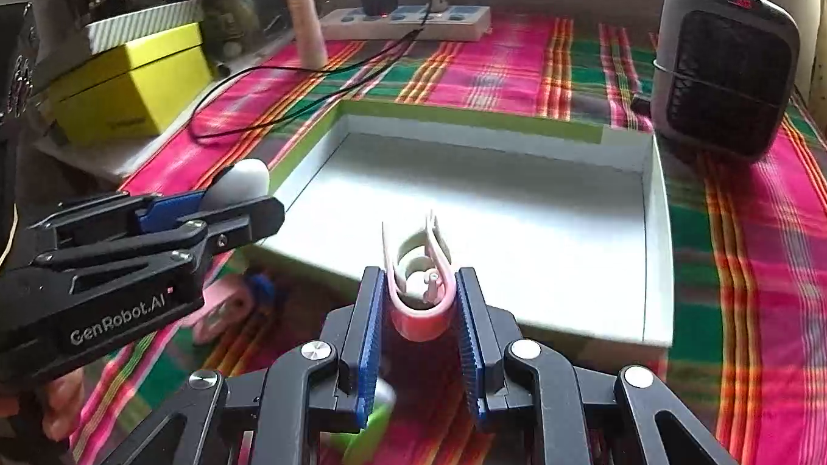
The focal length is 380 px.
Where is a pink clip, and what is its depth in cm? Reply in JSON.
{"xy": [416, 324], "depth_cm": 10.6}
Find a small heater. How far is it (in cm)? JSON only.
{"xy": [703, 24], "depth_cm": 18.1}
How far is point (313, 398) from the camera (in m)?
0.07
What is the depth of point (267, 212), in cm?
15.5
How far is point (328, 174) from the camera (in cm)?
27.9
